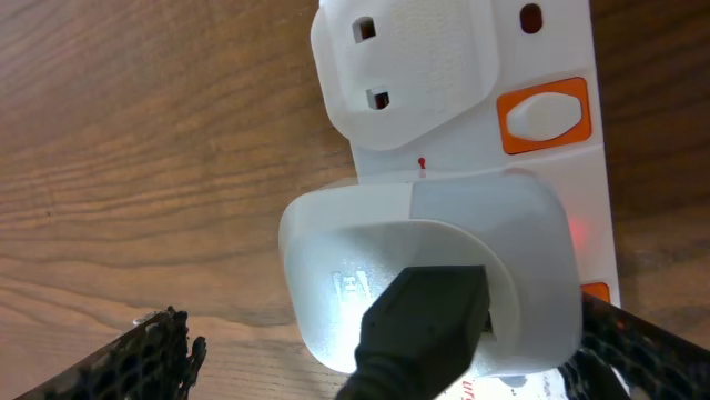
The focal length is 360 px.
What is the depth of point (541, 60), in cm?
8.5
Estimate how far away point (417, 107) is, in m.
0.10
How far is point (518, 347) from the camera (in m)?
0.07
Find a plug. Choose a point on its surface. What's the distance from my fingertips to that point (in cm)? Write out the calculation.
Where the fingertips would meet: pixel (350, 330), depth ≈ 9.5 cm
Plug: pixel (407, 62), depth ≈ 9.3 cm
Forward = object depth - fingertip depth = 9.3 - 9.5 = -0.2 cm
Right of the fingertips ≈ 1.5 cm
Down from the fingertips ≈ -7.0 cm
Total distance = sqrt(forward^2 + right^2 + down^2) = sqrt((-0.2)^2 + 1.5^2 + (-7.0)^2) = 7.2 cm
